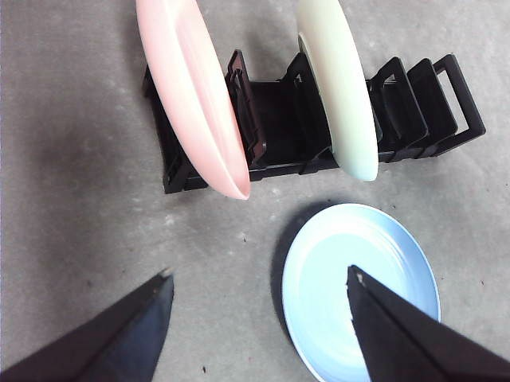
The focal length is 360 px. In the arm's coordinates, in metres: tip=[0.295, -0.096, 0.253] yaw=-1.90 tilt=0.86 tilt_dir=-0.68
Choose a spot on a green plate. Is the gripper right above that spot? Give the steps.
Green plate: at (338, 87)
Where the gripper would land: (166, 329)
Error right in the image ≈ 0.093 m
Error up in the image ≈ 0.170 m
Image right, in the arm's axes = (cos(yaw), sin(yaw)) = (cos(-1.90), sin(-1.90)) = (-0.323, -0.946)
Image up, in the arm's axes = (-sin(yaw), cos(yaw)) = (0.946, -0.323)
Move = error right × image right + error up × image up = 0.093 × (-0.323, -0.946) + 0.170 × (0.946, -0.323) = (0.131, -0.143) m
New position = tip + move = (0.295, -0.096) + (0.131, -0.143) = (0.426, -0.239) m
Distance to move = √(0.131² + (-0.143)²) = 0.194 m
Lined up (within 0.02 m)? 0.194 ≥ 0.02, so no
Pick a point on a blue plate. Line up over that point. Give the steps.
Blue plate: at (331, 278)
Where the gripper would land: (166, 329)
Error right in the image ≈ 0.169 m
Error up in the image ≈ 0.055 m
Image right, in the arm's axes = (cos(yaw), sin(yaw)) = (cos(-1.90), sin(-1.90)) = (-0.323, -0.946)
Image up, in the arm's axes = (-sin(yaw), cos(yaw)) = (0.946, -0.323)
Move = error right × image right + error up × image up = 0.169 × (-0.323, -0.946) + 0.055 × (0.946, -0.323) = (-0.003, -0.178) m
New position = tip + move = (0.295, -0.096) + (-0.003, -0.178) = (0.292, -0.274) m
Distance to move = √((-0.003)² + (-0.178)²) = 0.178 m
Lined up to begin with (within 0.02 m)? 0.178 ≥ 0.02, so no
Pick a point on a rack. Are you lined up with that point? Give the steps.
Rack: at (280, 118)
Where the gripper would land: (166, 329)
Error right in the image ≈ 0.102 m
Error up in the image ≈ 0.231 m
Image right, in the arm's axes = (cos(yaw), sin(yaw)) = (cos(-1.90), sin(-1.90)) = (-0.323, -0.946)
Image up, in the arm's axes = (-sin(yaw), cos(yaw)) = (0.946, -0.323)
Move = error right × image right + error up × image up = 0.102 × (-0.323, -0.946) + 0.231 × (0.946, -0.323) = (0.186, -0.171) m
New position = tip + move = (0.295, -0.096) + (0.186, -0.171) = (0.481, -0.267) m
Distance to move = √(0.186² + (-0.171)²) = 0.253 m
Lined up (within 0.02 m)? 0.253 ≥ 0.02, so no
